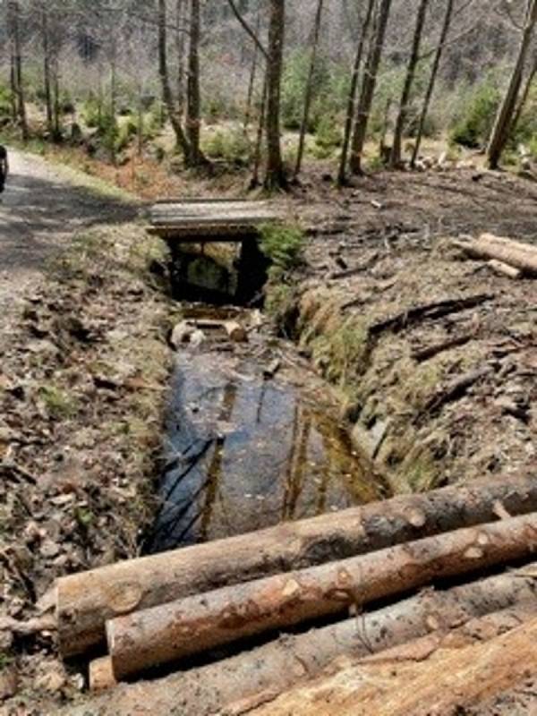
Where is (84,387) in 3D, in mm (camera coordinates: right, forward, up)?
(-1994, 7512, -325)

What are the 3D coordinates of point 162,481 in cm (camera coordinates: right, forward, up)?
(-110, 721, -129)

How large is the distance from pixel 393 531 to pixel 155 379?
4.77 m

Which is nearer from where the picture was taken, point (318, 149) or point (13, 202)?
point (13, 202)

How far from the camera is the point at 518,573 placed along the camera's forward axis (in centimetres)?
429

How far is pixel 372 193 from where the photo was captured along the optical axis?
17.6 m

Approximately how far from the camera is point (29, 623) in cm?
432

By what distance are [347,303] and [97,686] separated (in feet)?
24.2

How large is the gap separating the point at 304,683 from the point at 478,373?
478 centimetres

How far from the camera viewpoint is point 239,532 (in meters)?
6.58

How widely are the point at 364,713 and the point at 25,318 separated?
6.48 metres

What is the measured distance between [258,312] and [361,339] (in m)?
3.60

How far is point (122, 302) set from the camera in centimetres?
1053

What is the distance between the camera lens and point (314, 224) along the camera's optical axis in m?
14.2

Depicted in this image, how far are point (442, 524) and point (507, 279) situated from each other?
6088 mm

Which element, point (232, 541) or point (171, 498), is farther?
point (171, 498)

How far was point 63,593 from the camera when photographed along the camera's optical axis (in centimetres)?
399

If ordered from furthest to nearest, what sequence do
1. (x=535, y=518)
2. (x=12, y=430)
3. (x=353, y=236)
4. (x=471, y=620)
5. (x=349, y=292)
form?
(x=353, y=236), (x=349, y=292), (x=12, y=430), (x=535, y=518), (x=471, y=620)

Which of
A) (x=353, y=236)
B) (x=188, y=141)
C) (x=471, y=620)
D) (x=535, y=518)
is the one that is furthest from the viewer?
(x=188, y=141)

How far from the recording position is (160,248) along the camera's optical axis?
44.1 ft

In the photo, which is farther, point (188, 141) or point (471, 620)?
point (188, 141)

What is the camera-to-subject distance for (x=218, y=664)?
3717 millimetres

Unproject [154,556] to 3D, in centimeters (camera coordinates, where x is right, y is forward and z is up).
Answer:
(-70, 428, -122)
